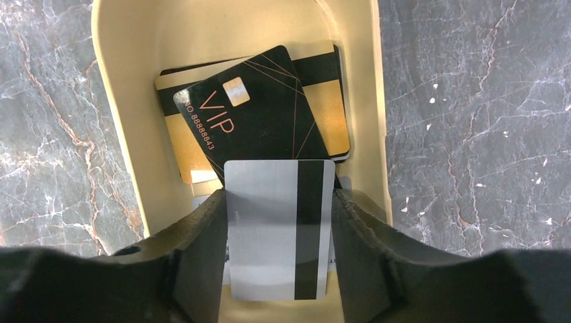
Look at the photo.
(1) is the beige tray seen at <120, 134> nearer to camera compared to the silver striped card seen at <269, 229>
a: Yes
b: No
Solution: a
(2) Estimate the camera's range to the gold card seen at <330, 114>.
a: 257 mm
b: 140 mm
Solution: b
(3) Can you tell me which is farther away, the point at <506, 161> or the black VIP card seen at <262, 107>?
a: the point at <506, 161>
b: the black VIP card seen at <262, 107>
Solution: a
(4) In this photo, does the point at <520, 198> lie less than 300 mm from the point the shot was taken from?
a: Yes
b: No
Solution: a
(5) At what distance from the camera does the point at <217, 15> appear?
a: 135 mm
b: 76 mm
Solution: a
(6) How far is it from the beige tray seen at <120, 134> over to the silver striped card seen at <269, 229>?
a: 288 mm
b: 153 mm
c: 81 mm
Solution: c
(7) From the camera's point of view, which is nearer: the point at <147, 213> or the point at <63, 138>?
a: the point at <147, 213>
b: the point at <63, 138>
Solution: a
